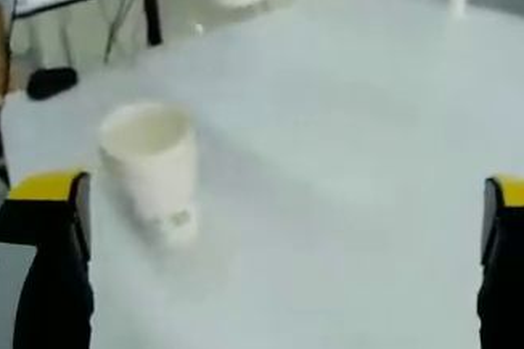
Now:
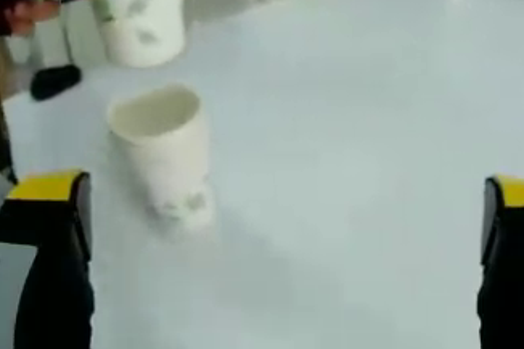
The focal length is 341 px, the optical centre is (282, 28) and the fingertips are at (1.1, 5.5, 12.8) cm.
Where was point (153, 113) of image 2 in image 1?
[142, 133]
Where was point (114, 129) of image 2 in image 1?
[104, 145]
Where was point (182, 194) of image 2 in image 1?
[167, 210]
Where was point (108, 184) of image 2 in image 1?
[100, 192]
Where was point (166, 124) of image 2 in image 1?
[153, 145]
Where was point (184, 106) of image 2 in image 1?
[171, 128]
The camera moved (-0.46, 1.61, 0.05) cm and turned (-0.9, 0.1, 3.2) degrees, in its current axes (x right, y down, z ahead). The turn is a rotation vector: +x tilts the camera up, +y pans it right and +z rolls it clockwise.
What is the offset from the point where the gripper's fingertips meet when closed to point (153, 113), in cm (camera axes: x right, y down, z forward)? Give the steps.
Match in image 1: (142, 133)
Lens distortion: too large to triangulate
Estimated depth: about 25.8 cm
Right of the camera: about -10.6 cm
Down from the camera: about 6.9 cm
Offset = (right, down, depth) - fingertips = (-10.6, 6.9, 25.8) - (1.1, 5.5, 12.8) = (-11.7, 1.4, 13.0) cm
Between the fingers? no
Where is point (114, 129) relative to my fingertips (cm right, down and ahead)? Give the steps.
Match in image 1: (104, 145)
Lens distortion: too large to triangulate
Estimated depth: about 20.9 cm
Right of the camera: about -11.7 cm
Down from the camera: about 7.0 cm
Offset = (right, down, depth) - fingertips = (-11.7, 7.0, 20.9) - (1.1, 5.5, 12.8) = (-12.8, 1.5, 8.1) cm
Between the fingers? no
